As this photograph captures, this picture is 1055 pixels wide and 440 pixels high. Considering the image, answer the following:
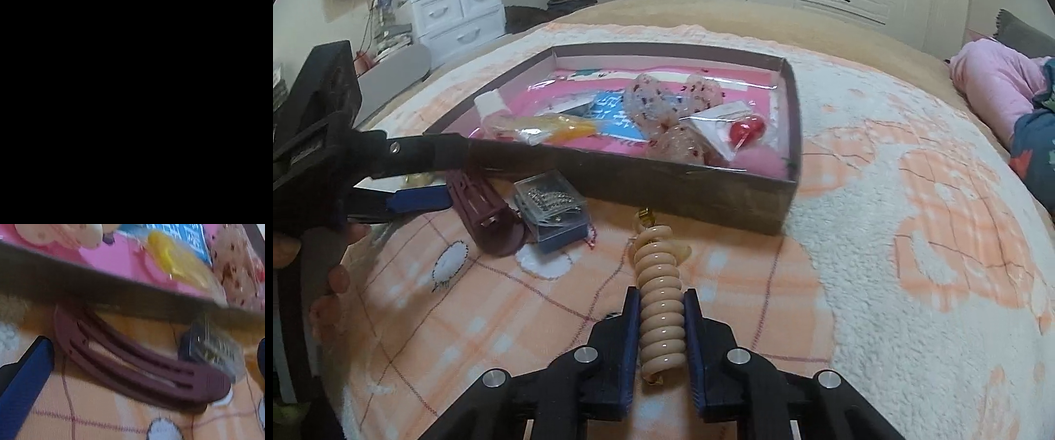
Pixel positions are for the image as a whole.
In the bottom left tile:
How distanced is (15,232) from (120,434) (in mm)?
118

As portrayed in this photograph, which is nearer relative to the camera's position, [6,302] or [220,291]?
[6,302]

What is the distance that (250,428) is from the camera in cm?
17.3

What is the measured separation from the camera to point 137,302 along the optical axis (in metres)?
0.131

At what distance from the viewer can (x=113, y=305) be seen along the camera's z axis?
132 millimetres

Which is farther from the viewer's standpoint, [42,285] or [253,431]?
[253,431]

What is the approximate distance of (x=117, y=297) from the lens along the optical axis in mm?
123

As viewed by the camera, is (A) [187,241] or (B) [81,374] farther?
(A) [187,241]

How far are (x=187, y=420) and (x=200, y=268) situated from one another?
0.314 feet

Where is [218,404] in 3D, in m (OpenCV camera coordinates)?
(0.058, 0.053, 0.166)

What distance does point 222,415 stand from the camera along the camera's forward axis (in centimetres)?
16.3

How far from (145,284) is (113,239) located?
7.1 cm

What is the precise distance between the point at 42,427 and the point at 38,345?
0.035 m

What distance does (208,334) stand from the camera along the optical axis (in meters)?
0.156

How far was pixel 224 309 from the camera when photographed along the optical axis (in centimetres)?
15.5

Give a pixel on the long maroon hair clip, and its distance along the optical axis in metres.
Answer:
(137, 362), 0.133 metres

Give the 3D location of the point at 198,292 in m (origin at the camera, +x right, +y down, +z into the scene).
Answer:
(0.037, -0.022, 0.139)

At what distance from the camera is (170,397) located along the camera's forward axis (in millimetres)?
135
